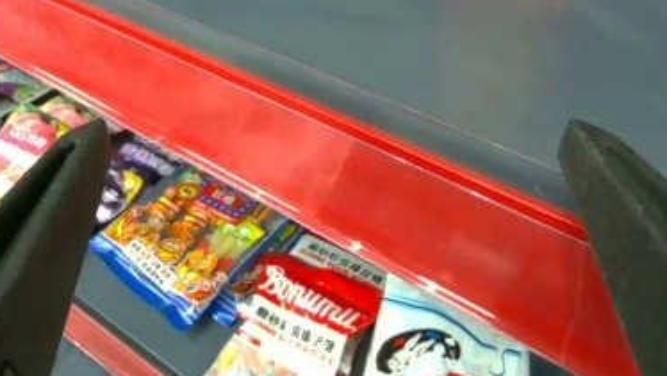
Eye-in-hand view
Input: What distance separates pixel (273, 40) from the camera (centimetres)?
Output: I'd estimate 21.1 centimetres.
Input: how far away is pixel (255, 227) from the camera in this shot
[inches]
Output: Pixel (255, 227) sits about 25.4 inches away.
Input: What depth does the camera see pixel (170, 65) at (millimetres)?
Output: Looks like 213 millimetres.
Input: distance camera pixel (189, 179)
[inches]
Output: I'd say 26.9 inches.
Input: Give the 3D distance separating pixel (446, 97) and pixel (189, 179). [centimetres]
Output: Looks like 53.4 centimetres.
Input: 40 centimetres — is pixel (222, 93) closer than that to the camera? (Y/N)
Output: Y
